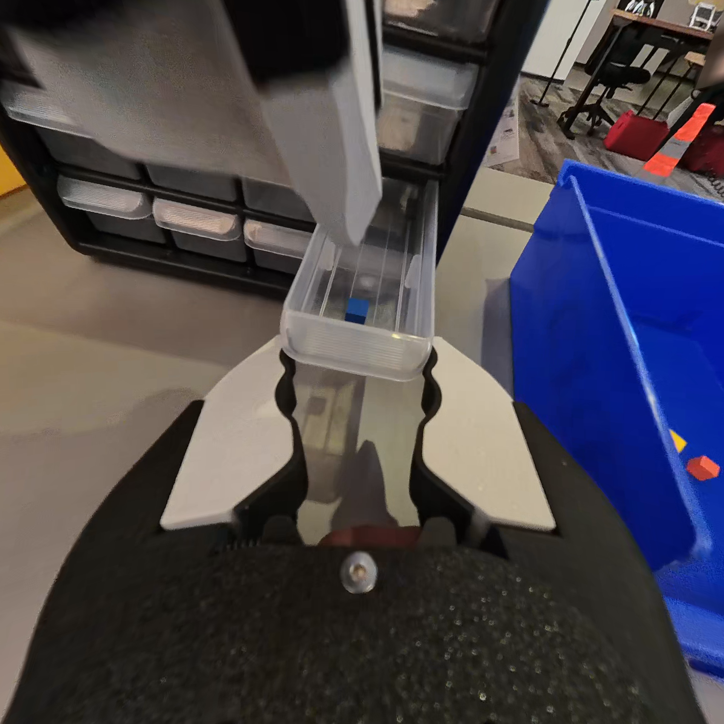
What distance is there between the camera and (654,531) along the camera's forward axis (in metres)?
0.089

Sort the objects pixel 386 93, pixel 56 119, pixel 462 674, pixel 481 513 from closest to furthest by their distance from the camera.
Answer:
pixel 462 674 → pixel 481 513 → pixel 386 93 → pixel 56 119

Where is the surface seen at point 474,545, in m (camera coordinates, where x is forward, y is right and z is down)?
(0.065, 0.024, 0.039)

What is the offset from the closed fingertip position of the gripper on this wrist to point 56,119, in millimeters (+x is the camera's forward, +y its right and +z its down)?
(16, -160, -118)

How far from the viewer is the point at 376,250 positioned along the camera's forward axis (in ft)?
0.532

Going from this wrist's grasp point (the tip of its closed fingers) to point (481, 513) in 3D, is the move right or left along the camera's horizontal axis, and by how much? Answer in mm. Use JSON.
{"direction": "right", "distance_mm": 25}

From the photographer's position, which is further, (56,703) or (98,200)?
(98,200)

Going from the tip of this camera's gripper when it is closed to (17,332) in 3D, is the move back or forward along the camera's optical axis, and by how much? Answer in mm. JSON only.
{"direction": "forward", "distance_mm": 49}

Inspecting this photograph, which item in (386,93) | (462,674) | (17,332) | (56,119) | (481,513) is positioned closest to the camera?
(462,674)

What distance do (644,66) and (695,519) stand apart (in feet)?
18.776

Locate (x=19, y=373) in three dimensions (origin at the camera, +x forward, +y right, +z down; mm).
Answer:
(177, -199, 7)

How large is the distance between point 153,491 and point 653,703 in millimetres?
89

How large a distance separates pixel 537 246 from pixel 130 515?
0.303 metres

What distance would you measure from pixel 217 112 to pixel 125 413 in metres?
0.177

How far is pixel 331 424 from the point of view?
0.622 feet

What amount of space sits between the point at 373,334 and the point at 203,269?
0.588 ft

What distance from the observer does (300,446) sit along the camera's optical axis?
0.248 feet

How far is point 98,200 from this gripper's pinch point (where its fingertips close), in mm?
200

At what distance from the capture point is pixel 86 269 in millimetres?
231

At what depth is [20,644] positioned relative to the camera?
0.381ft

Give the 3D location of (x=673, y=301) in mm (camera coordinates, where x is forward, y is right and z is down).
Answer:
(289, 297, -58)

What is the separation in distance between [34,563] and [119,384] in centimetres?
9.0

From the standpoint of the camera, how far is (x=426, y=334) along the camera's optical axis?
0.112 m

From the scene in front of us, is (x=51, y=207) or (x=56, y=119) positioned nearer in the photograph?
(x=56, y=119)

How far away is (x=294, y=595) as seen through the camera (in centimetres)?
4.6

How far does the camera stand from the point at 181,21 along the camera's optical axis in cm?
4.5

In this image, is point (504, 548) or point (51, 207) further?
point (51, 207)
